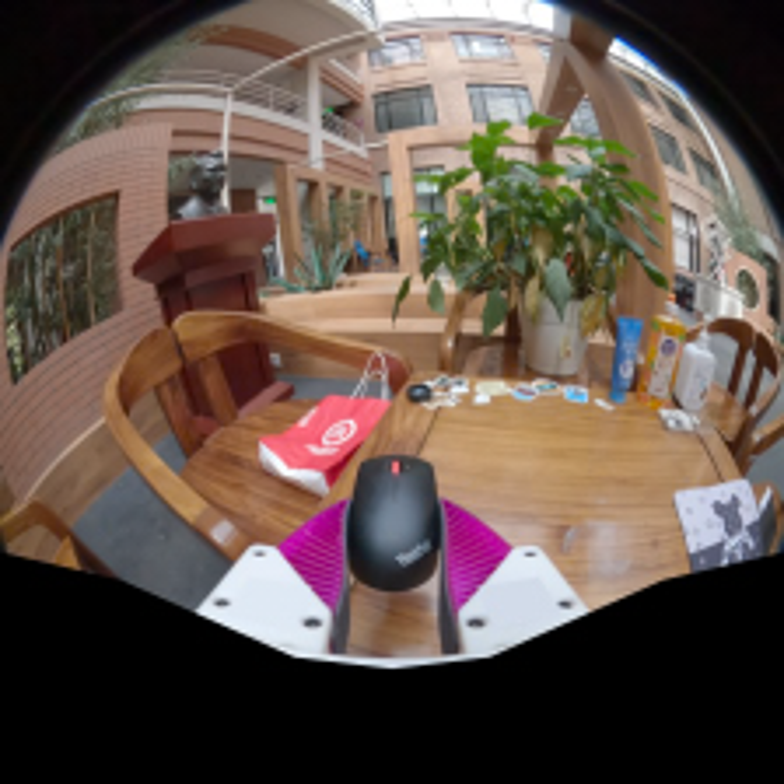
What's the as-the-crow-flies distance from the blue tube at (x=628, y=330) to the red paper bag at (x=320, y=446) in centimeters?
My estimate is 66.5 cm.
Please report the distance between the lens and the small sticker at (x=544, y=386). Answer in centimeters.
Maybe 54.3 cm.
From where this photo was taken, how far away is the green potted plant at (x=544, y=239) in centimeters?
About 73.8 cm.
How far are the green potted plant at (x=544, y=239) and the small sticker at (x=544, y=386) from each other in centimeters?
Approximately 50.1 cm.
